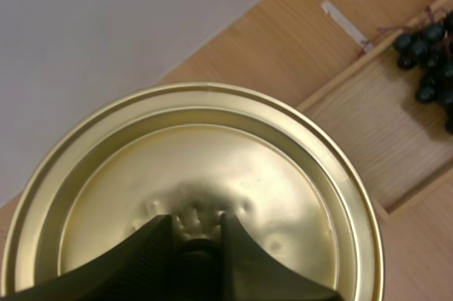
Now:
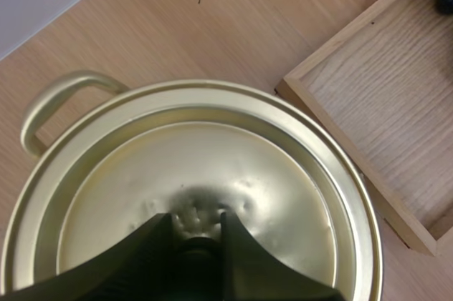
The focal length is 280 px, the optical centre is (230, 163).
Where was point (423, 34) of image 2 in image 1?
[389, 82]
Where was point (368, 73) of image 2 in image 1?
[350, 107]
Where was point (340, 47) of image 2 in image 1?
[332, 91]
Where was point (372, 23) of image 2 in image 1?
[353, 75]
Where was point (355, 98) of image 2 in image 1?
[341, 123]
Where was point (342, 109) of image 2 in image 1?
[331, 129]
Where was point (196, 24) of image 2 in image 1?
[242, 78]
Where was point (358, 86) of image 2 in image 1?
[343, 115]
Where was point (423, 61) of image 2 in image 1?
[388, 99]
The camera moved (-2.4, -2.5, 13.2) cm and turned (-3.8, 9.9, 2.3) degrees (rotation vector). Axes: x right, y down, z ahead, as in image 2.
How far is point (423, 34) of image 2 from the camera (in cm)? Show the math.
Match in image 1: (389, 82)
Lens distortion: small
With the camera's turn undone = (389, 82) rotated by (3.8, -9.9, -2.3) degrees = (329, 63)
Parallax in x = 329 - 423 = -94 px
Pixels from centre = 329 - 230 = 99 px
Depth = (focal length × move right - pixels from centre × move ahead) / parallax = (280 × (-2.4) - 99 × 13.2) / (-94) = (-672 - 1306.8) / (-94) = -1978.8 / (-94) = 21.1 cm
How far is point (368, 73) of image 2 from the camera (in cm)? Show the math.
Match in image 1: (350, 107)
Lens distortion: small
With the camera's turn undone = (350, 107) rotated by (3.8, -9.9, -2.3) degrees = (295, 87)
Parallax in x = 295 - 368 = -73 px
Pixels from centre = 295 - 230 = 65 px
Depth = (focal length × move right - pixels from centre × move ahead) / parallax = (280 × (-2.4) - 65 × 13.2) / (-73) = (-672 - 858) / (-73) = -1530 / (-73) = 21.0 cm
